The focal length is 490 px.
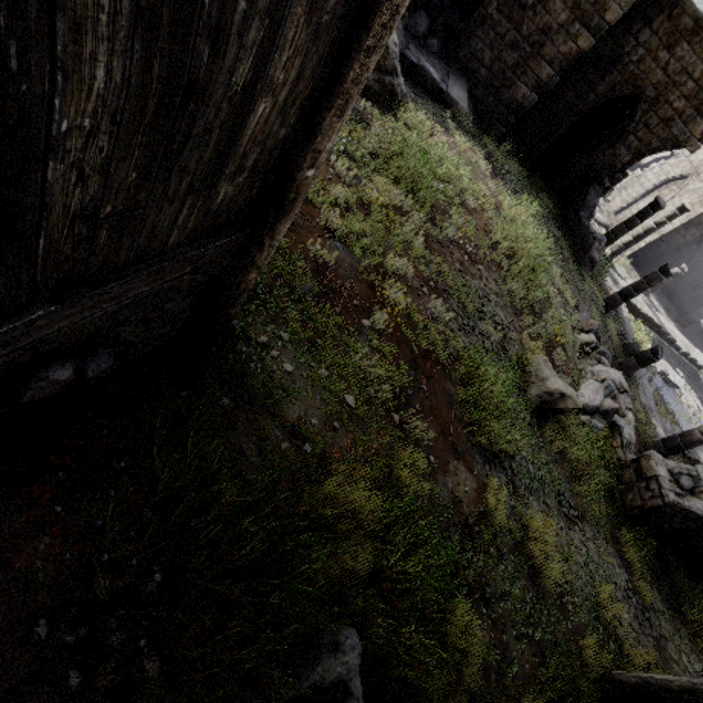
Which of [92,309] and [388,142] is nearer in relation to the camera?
[92,309]

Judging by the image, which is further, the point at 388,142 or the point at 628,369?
the point at 628,369

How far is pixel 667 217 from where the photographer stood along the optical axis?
24559 mm

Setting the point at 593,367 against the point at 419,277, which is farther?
the point at 593,367

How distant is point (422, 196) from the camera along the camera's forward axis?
9.62 meters

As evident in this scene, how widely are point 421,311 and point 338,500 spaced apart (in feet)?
12.5

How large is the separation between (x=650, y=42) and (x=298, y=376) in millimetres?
18476

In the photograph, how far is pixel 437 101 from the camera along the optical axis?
1565 cm

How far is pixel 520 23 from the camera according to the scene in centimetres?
1598

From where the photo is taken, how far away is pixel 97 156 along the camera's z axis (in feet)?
5.41

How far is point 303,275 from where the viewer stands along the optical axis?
5763mm

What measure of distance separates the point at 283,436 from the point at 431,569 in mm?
2006

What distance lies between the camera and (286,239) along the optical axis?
602 cm

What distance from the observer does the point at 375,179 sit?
9.05 m

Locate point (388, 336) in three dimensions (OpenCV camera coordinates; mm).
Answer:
(463, -168, 6393)

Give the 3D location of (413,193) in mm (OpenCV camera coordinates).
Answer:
(1191, -3105, 10042)

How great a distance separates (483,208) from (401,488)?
9.24m

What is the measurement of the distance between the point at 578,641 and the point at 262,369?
23.1 feet

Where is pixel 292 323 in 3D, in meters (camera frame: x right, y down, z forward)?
(-0.62, -0.28, 5.04)

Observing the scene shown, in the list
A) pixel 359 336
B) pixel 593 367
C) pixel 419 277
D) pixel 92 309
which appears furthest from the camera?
pixel 593 367

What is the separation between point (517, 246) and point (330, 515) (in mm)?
8748

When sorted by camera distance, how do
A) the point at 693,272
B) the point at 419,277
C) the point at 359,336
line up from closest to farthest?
the point at 359,336 < the point at 419,277 < the point at 693,272

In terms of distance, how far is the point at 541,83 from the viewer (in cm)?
1701
